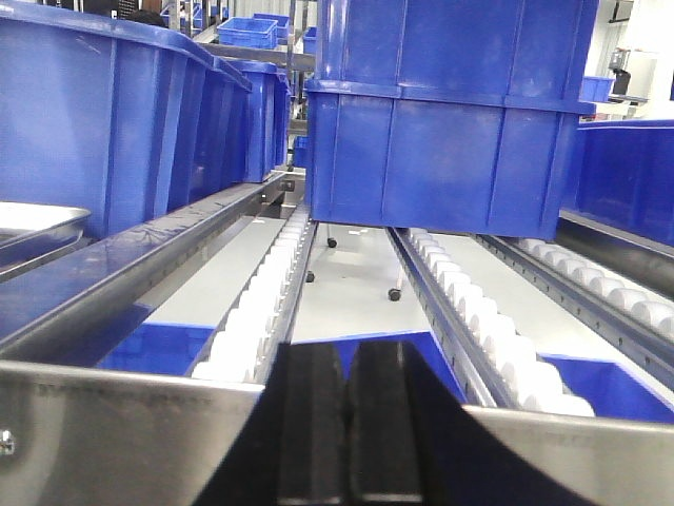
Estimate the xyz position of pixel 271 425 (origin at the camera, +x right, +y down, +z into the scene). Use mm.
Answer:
(-10, 30, 83)

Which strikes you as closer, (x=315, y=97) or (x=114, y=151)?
(x=114, y=151)

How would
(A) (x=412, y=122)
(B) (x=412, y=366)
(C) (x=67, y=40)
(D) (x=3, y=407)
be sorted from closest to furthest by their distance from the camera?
(B) (x=412, y=366)
(D) (x=3, y=407)
(C) (x=67, y=40)
(A) (x=412, y=122)

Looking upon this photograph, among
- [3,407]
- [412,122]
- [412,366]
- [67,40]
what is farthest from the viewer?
[412,122]

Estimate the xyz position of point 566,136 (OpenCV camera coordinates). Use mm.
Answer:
(280, -121, 641)

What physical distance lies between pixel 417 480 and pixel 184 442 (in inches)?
5.40

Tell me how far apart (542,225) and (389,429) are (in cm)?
65.5

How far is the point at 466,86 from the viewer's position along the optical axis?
0.632 metres

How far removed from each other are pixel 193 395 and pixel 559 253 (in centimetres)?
52.7

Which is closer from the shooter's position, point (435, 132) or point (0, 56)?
point (0, 56)

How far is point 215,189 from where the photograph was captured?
2.537 feet

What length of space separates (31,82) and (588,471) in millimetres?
445

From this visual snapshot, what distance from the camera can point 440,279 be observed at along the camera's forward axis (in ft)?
1.545

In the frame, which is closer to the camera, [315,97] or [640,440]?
[640,440]

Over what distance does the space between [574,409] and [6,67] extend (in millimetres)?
450

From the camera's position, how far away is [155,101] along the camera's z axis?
0.420m

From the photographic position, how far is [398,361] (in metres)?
0.101

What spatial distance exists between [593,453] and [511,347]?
129 mm

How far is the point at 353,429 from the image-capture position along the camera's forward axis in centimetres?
8.2

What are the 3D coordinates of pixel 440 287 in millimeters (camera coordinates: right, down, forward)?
(91, 45, 458)

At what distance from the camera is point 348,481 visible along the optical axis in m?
0.071

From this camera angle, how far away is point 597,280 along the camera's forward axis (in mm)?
500

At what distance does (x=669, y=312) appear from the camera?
41.5 cm
